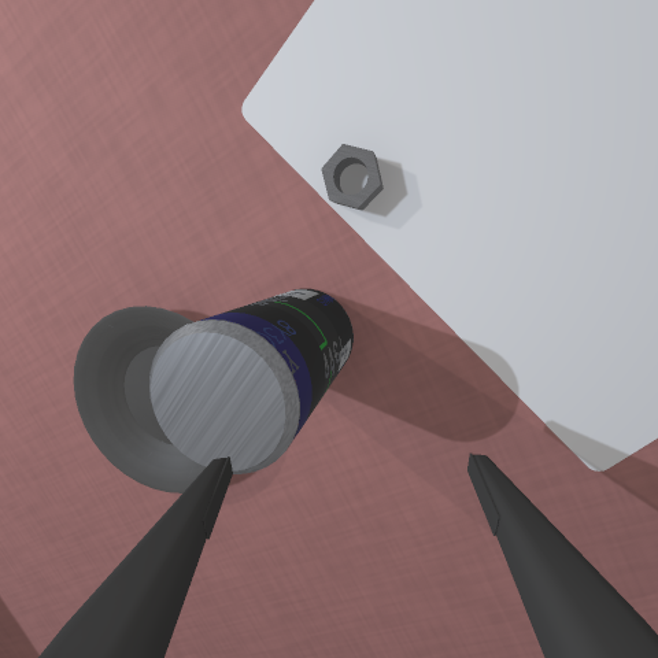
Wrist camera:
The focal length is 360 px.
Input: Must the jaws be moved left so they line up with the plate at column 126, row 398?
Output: yes
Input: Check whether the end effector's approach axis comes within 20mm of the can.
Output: no
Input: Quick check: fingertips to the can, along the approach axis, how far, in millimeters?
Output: around 32mm
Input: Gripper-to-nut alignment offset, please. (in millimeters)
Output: 5mm left, then 83mm up
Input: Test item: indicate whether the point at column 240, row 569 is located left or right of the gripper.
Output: left
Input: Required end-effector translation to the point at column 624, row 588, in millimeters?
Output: 191mm right, then 182mm down, then 70mm forward
